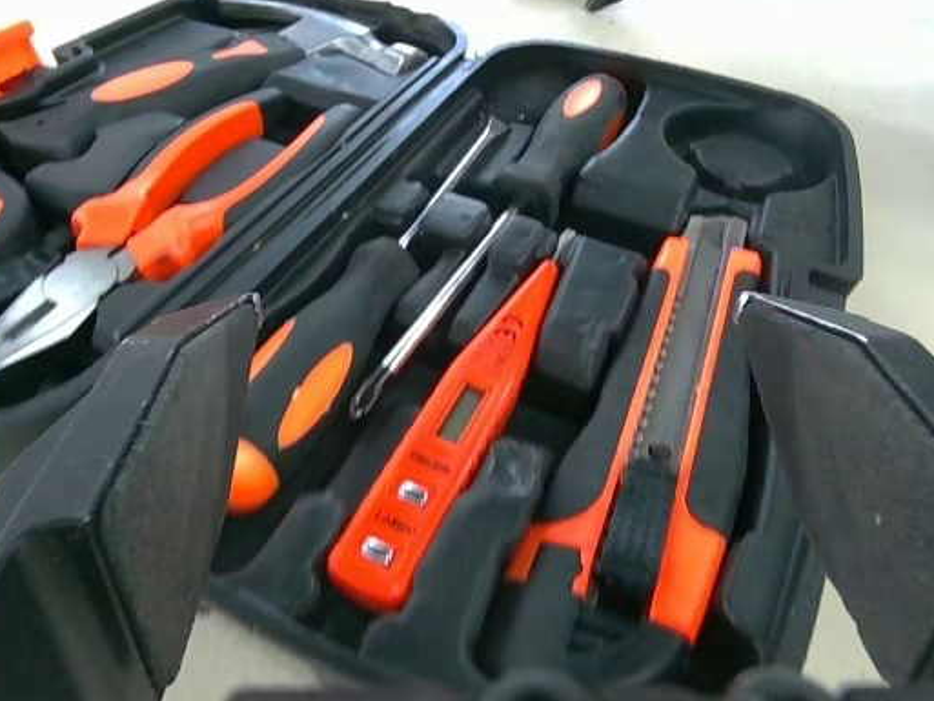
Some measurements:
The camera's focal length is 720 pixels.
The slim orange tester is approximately 2 cm in width.
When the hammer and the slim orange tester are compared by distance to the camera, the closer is the slim orange tester.
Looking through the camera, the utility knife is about 17 cm away.
